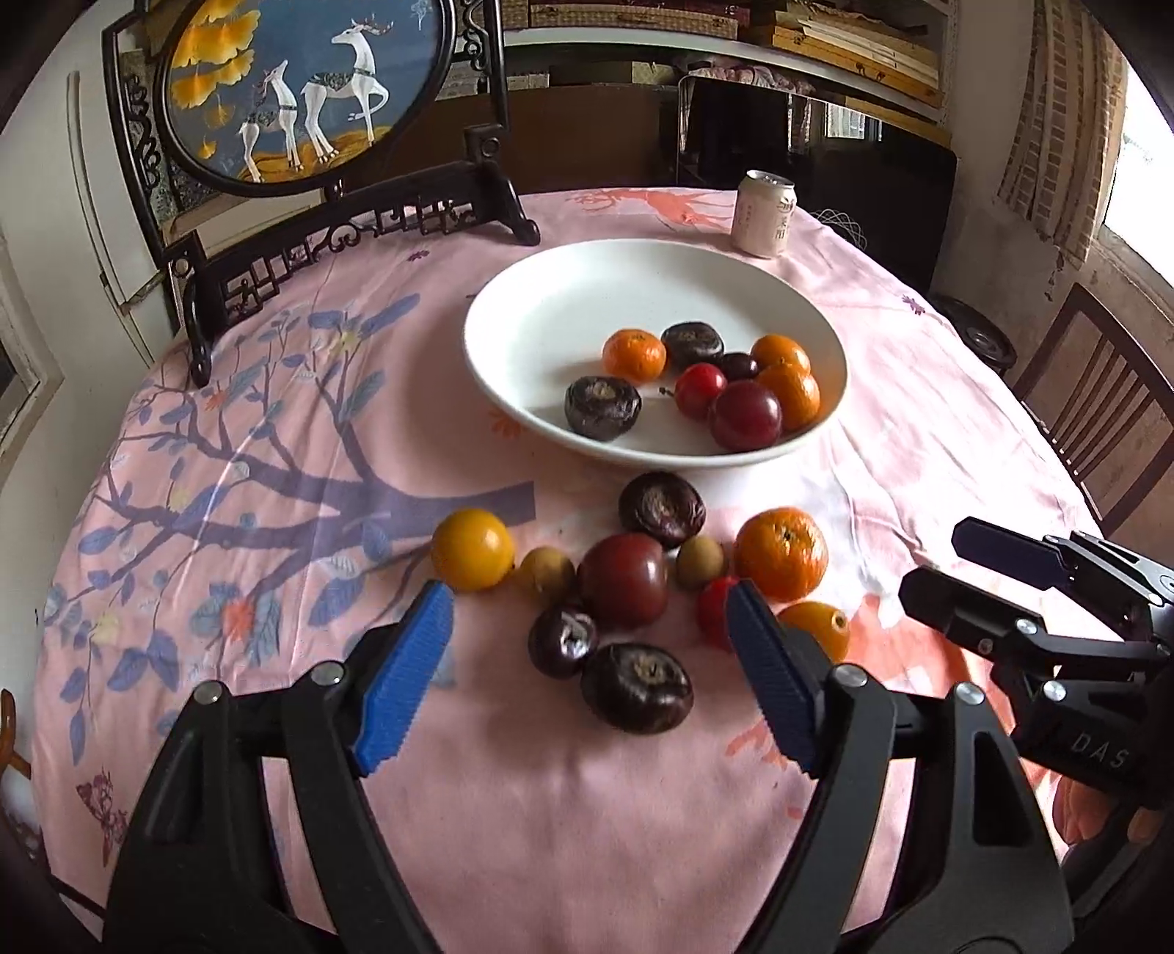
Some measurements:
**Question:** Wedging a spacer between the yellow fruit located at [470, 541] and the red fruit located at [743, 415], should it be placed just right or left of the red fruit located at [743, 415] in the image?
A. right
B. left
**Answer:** B.

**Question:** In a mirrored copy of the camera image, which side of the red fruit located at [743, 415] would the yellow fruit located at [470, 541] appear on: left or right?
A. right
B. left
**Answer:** A.

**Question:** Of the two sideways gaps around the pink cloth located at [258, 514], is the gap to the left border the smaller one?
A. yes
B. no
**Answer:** A.

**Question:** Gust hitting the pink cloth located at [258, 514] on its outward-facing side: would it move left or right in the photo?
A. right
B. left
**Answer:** A.

